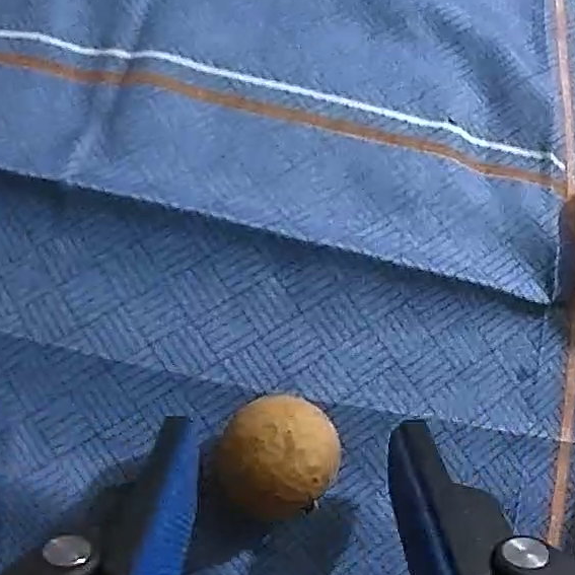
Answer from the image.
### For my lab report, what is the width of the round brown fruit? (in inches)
0.9 in

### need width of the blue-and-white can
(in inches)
not in the image

